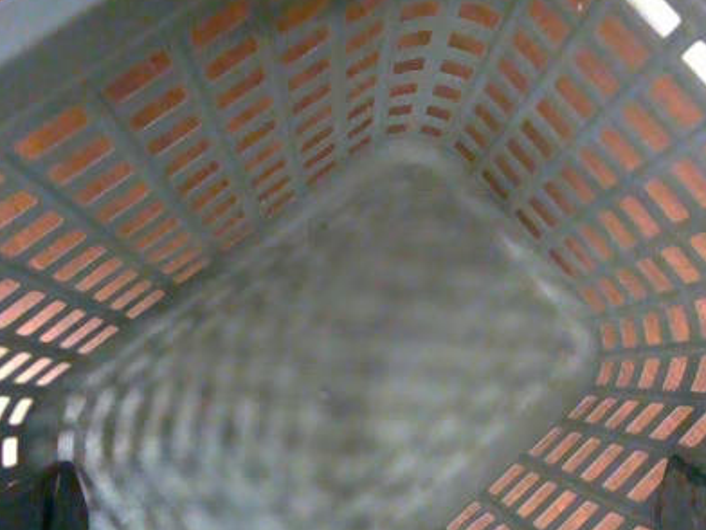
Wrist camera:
* **depth at the surface at 577,85:** 278mm
* **farther object (the surface at 600,478 | the surface at 200,361):** the surface at 200,361
* **the surface at 483,491 z distance from camera:** 386mm
* **the surface at 647,18 depth estimate:** 218mm
* **the surface at 701,433 range from camera:** 271mm
* **the surface at 222,368 distance to camera:** 402mm
* **Distance (the surface at 647,18, the surface at 577,85):** 61mm
